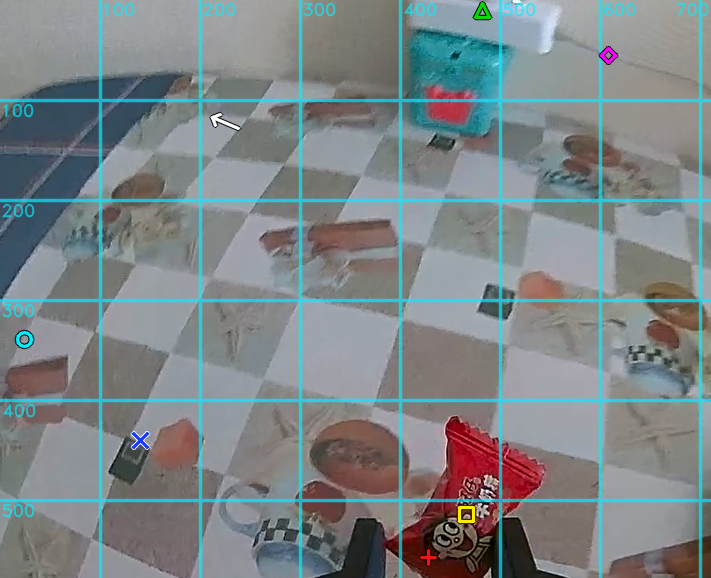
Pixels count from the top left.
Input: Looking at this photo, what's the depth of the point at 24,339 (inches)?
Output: 12.9
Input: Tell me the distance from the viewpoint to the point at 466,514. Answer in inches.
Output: 4.4
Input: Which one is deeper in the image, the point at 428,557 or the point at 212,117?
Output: point at 212,117
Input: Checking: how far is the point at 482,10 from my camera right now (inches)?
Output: 13.7
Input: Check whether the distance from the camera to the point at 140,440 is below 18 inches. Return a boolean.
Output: True
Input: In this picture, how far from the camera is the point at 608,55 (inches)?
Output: 15.4
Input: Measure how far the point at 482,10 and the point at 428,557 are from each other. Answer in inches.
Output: 14.7
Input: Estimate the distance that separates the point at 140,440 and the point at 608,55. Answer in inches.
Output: 18.5
